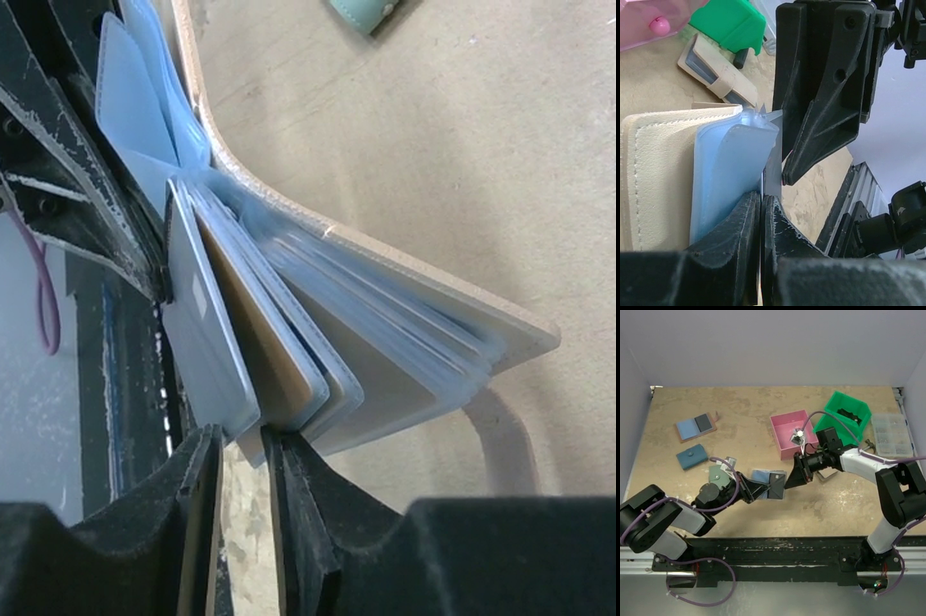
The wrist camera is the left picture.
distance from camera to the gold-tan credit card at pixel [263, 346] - 12 centimetres.
